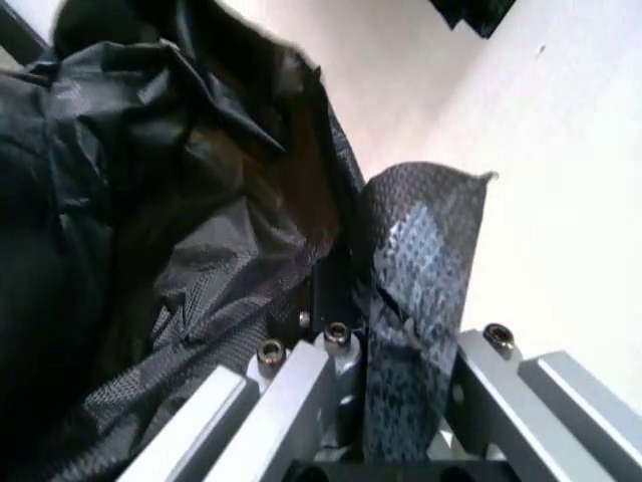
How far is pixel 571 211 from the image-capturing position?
369 millimetres

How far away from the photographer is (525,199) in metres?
0.379

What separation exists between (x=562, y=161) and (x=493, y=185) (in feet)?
0.229

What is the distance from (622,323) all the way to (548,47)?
0.876 feet

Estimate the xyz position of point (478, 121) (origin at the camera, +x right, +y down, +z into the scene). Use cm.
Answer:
(18.2, -10.3, 36.7)

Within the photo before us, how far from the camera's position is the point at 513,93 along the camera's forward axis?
349 millimetres

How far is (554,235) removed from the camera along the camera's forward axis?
383 millimetres

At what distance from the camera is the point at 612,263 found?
1.226 feet

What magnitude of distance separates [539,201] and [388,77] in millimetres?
204

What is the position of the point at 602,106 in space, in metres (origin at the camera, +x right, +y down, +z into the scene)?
(0.290, -0.104, 0.330)

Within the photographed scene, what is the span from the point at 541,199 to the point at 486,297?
113 mm

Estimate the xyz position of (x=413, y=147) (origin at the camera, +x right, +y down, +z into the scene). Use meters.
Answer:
(0.116, -0.087, 0.396)

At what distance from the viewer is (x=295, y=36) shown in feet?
1.286

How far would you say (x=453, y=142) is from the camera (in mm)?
382

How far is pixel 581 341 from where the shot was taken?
0.414 metres

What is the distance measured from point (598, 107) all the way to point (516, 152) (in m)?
0.077

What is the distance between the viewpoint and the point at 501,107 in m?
0.356

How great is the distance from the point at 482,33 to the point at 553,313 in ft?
0.933
